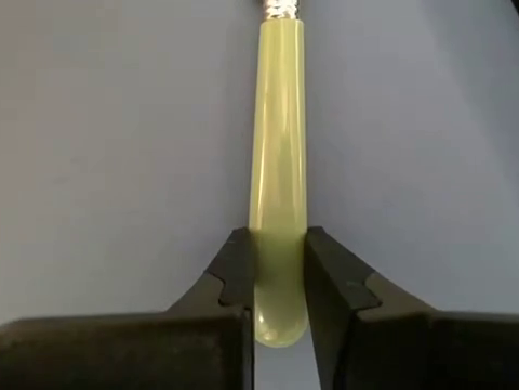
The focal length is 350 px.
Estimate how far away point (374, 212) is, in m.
0.10
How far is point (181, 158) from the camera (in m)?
0.10
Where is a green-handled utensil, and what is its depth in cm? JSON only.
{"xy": [279, 130], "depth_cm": 9.6}
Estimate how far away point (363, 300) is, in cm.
6.4
